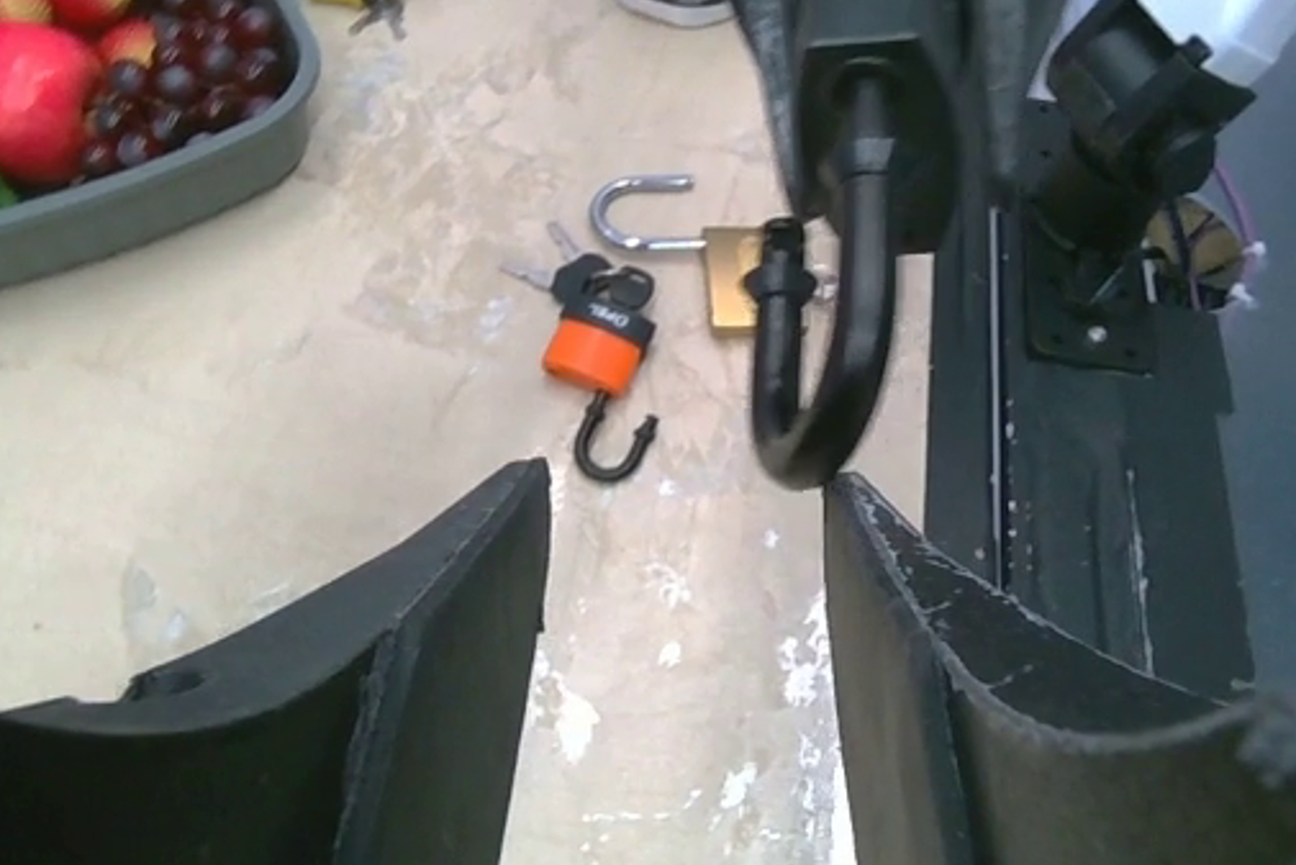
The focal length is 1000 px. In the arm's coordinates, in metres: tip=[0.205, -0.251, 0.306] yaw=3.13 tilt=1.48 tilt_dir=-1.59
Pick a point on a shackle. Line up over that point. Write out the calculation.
Shackle: at (837, 345)
Going straight down, the gripper lands at: (643, 835)
Gap right in the image ≈ 0.018 m
Gap up in the image ≈ 0.006 m
Image right, in the arm's axes = (cos(yaw), sin(yaw)) = (cos(3.13), sin(3.13)) = (-1.000, 0.012)
Image up, in the arm's axes = (-sin(yaw), cos(yaw)) = (-0.012, -1.000)
Move = gap right * image right + gap up * image up = 0.018 * (-1.000, 0.012) + 0.006 * (-0.012, -1.000) = (-0.018, -0.006) m
Target = tip + move = (0.205, -0.251) + (-0.018, -0.006) = (0.187, -0.257) m
Length of the move = sqrt((-0.018)^2 + (-0.006)^2) = 0.019 m
Lined up before moving (within 0.02 m)? 0.019 < 0.02, so yes
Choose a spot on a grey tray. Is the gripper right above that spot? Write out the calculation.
Grey tray: at (132, 201)
Going straight down, the gripper lands at: (643, 835)
Gap right in the image ≈ -0.251 m
Gap up in the image ≈ 0.255 m
Image right, in the arm's axes = (cos(yaw), sin(yaw)) = (cos(3.13), sin(3.13)) = (-1.000, 0.012)
Image up, in the arm's axes = (-sin(yaw), cos(yaw)) = (-0.012, -1.000)
Move = gap right * image right + gap up * image up = -0.251 * (-1.000, 0.012) + 0.255 * (-0.012, -1.000) = (0.248, -0.258) m
Target = tip + move = (0.205, -0.251) + (0.248, -0.258) = (0.453, -0.509) m
Length of the move = sqrt(0.248^2 + (-0.258)^2) = 0.358 m
Lined up (within 0.02 m)? 0.358 >= 0.02, so no
